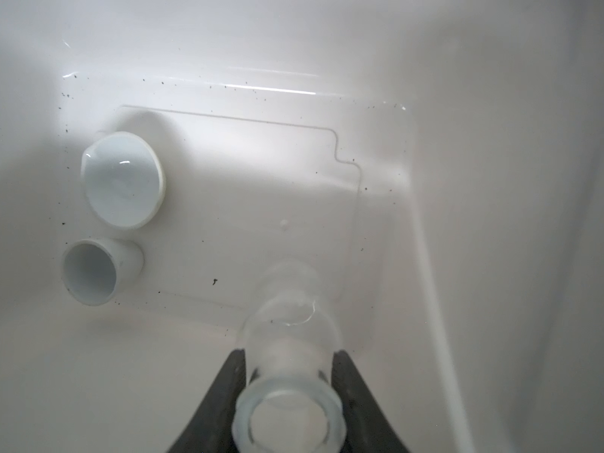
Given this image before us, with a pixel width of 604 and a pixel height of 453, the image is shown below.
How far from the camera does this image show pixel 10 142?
20.6 cm

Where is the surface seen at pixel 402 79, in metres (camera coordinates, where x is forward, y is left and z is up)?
(0.172, -0.067, 0.093)

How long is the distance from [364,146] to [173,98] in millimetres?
146

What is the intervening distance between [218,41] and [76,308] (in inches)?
9.81

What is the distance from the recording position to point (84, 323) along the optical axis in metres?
0.23

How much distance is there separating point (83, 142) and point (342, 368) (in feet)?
0.81

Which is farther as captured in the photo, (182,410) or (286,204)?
(182,410)

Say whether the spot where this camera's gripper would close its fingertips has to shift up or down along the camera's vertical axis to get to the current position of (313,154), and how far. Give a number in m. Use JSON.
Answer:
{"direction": "up", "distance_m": 0.097}

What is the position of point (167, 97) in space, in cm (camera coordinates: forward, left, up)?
(18.6, 10.3, 9.2)

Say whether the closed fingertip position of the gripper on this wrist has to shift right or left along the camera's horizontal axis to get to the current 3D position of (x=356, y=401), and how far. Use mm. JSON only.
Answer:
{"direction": "right", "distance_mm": 21}

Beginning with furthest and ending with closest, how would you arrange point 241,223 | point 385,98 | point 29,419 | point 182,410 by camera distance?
point 29,419
point 182,410
point 241,223
point 385,98

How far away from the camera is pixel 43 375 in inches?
9.50

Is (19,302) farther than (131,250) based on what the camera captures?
Yes

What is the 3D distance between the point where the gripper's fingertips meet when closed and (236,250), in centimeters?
11.7

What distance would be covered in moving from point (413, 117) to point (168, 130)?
0.587ft

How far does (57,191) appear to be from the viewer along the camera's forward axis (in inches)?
8.16

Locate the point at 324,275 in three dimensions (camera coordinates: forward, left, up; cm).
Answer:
(19.5, -1.6, -3.4)

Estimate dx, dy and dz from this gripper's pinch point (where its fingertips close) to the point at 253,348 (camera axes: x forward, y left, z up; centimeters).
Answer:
(-0.4, 1.2, 0.7)

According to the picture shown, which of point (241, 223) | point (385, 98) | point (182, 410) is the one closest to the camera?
point (385, 98)

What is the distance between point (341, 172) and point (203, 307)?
0.498 ft

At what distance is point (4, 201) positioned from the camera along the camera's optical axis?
21.5 cm

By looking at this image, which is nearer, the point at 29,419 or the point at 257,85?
the point at 257,85

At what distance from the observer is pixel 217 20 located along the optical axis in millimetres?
174

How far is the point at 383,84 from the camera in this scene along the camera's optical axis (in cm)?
17.2

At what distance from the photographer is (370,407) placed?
0.230 ft

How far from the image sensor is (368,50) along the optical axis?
0.17 metres
